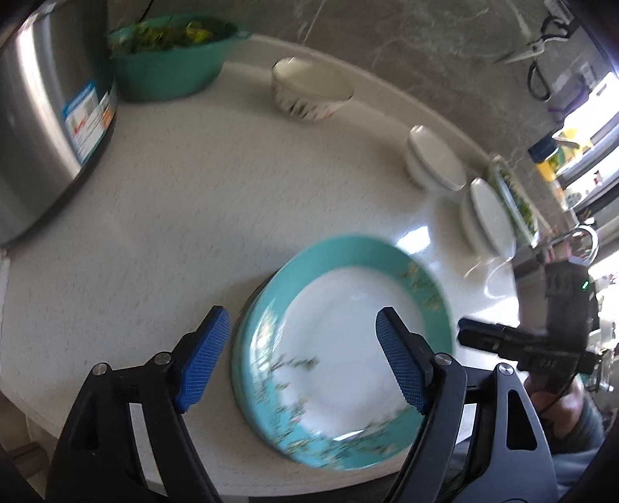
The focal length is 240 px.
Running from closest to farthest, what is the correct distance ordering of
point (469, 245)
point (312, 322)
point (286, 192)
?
point (312, 322)
point (286, 192)
point (469, 245)

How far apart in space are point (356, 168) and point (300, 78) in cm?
18.0

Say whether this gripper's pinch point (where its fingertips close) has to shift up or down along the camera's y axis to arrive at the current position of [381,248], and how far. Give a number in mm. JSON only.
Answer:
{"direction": "up", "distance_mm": 37}

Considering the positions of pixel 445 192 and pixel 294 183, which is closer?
pixel 294 183

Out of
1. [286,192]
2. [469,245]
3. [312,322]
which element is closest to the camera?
[312,322]

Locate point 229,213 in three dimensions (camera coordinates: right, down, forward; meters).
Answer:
(-0.085, -0.042, 0.247)

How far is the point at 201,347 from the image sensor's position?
0.270 feet

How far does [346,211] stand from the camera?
0.974ft

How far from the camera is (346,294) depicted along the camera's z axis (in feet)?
0.78

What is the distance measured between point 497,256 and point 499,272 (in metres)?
0.10

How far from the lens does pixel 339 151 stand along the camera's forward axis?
0.33 metres

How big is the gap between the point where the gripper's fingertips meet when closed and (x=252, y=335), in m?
0.06

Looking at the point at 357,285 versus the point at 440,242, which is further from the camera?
the point at 440,242

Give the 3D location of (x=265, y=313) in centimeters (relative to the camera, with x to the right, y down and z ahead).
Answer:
(-3.2, 4.9, 17.9)

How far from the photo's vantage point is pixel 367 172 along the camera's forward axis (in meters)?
0.33

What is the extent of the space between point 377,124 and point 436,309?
1.152 feet

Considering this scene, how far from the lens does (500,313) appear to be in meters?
0.34

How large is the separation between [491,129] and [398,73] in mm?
283

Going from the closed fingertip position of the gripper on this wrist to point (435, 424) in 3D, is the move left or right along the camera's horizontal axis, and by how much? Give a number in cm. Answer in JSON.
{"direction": "right", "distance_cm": 3.6}

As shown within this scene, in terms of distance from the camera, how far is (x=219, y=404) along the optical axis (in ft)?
0.58

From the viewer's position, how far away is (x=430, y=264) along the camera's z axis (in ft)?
1.01

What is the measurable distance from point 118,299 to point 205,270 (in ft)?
0.33

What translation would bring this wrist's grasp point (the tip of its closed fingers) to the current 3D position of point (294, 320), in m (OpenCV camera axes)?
(-0.011, 0.030, 0.081)

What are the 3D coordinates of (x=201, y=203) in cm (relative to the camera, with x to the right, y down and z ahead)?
(-11.7, -5.3, 24.0)

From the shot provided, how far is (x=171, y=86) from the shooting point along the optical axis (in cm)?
22.3

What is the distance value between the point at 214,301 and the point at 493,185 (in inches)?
22.35
